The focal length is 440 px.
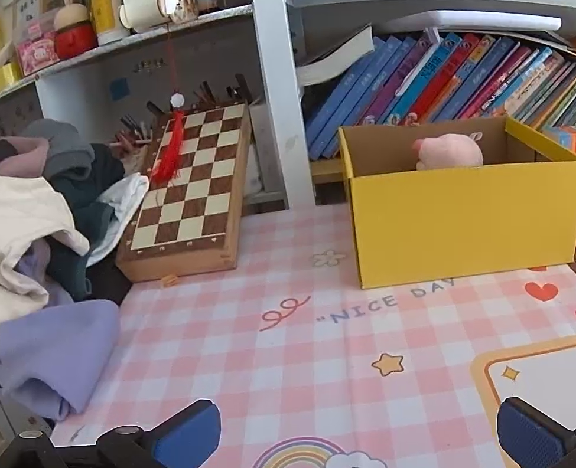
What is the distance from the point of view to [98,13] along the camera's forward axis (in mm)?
584

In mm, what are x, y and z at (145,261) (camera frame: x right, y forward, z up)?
(-169, 503, -28)

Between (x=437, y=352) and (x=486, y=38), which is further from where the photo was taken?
(x=486, y=38)

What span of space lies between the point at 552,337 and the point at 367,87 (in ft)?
1.536

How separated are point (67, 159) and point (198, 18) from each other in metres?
0.272

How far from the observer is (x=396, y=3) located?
0.737 m

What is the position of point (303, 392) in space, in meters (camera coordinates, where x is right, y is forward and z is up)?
(0.010, 0.319, -0.120)

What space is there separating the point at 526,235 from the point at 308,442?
0.287 metres

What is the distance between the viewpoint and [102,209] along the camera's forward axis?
538 mm

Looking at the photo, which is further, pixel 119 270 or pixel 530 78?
pixel 530 78

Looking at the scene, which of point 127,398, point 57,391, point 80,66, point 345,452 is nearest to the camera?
point 345,452

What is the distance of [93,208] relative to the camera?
1.748ft

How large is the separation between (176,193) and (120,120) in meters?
0.459

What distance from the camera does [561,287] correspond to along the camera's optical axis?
36.8 centimetres

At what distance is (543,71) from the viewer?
1.959 ft

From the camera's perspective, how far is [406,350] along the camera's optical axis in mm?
339

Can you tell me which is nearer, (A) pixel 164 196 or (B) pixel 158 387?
(B) pixel 158 387

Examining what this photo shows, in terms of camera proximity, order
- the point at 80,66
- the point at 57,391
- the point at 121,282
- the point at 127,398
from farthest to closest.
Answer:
the point at 80,66
the point at 121,282
the point at 127,398
the point at 57,391

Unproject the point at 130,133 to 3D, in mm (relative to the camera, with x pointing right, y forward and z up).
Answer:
(-308, 804, 200)

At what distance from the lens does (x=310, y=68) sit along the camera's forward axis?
1.953 ft

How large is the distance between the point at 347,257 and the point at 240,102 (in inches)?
12.19

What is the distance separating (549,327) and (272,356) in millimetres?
242

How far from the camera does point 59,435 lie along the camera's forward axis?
0.319 m
